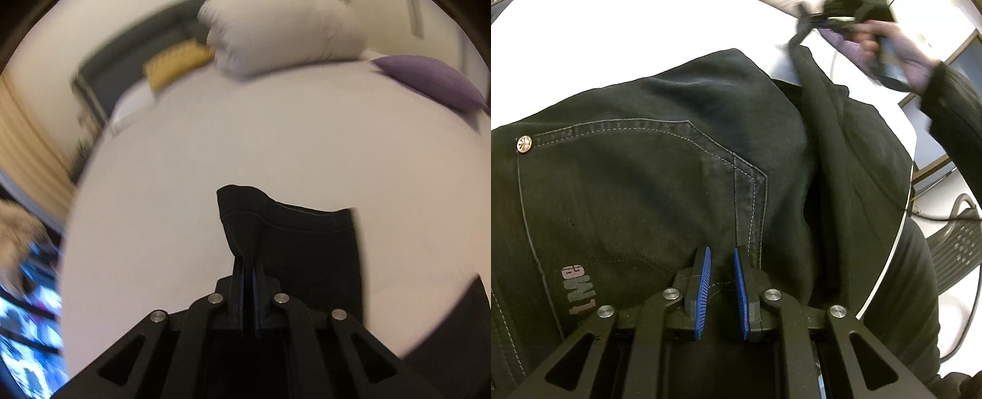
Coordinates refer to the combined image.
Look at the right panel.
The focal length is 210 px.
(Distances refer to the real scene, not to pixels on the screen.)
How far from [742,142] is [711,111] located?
33 millimetres

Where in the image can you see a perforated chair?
[959, 246]

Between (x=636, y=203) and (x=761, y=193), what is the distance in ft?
0.25

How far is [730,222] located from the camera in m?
0.12

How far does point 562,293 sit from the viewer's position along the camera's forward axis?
6.7cm

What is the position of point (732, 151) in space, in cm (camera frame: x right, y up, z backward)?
(-0.3, 3.1, -13.7)

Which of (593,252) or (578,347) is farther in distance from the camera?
(593,252)

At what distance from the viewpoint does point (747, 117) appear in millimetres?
149

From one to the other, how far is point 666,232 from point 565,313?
0.07 metres

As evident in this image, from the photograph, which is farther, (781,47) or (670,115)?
(781,47)

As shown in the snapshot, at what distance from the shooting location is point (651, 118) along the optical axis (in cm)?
12.3

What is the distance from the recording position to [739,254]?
0.11 metres

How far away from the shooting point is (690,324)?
6.2cm

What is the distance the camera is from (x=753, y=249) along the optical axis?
0.13 m

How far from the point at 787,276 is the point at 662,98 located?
0.497 ft

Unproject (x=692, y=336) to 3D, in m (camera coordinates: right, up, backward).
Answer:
(-0.014, -0.047, -0.061)

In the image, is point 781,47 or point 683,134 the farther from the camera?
point 781,47

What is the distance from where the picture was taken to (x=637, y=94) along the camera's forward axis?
128mm
